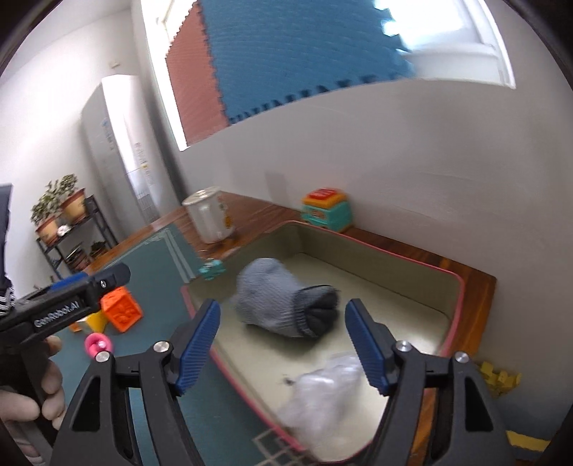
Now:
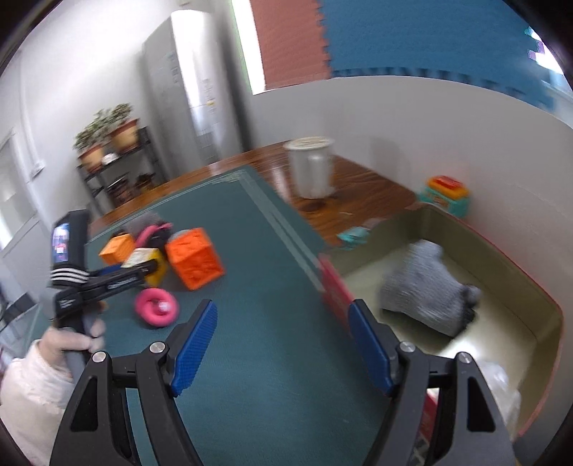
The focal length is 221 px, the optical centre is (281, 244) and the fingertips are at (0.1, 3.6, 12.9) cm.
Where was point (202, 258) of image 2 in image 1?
[124, 305]
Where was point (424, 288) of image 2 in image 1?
[258, 301]
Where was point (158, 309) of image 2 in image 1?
[100, 349]
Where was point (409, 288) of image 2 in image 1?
[245, 304]
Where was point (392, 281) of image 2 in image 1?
[234, 300]
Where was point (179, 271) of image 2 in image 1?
[110, 317]
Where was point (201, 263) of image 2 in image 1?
[124, 309]
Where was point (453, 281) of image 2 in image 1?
[290, 289]
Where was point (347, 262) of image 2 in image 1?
[215, 289]
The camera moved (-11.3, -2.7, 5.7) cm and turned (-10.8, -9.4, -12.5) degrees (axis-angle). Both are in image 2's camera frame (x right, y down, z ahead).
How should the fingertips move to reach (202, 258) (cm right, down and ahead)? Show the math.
Same point in image 1: (124, 305)
Lens distortion: too large to triangulate
Estimated depth ≈ 26.0 cm
Right of the camera ≈ -9.8 cm
Down from the camera ≈ 1.7 cm
Offset = (right, down, depth) − fingertips = (-9.8, 1.7, 26.0) − (0.1, 3.6, 12.9) = (-9.9, -1.9, 13.1) cm
Would closing now pinch that exact spot? no
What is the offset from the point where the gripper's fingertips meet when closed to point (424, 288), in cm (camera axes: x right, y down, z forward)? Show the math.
Same point in image 1: (258, 301)
Lens distortion: too large to triangulate
Estimated depth ≈ 15.8 cm
Right of the camera ≈ 12.3 cm
Down from the camera ≈ 3.7 cm
Offset = (right, down, depth) − fingertips = (12.3, 3.7, 15.8) − (0.1, 3.6, 12.9) = (12.2, 0.1, 2.9) cm
Would closing now pinch that exact spot? no
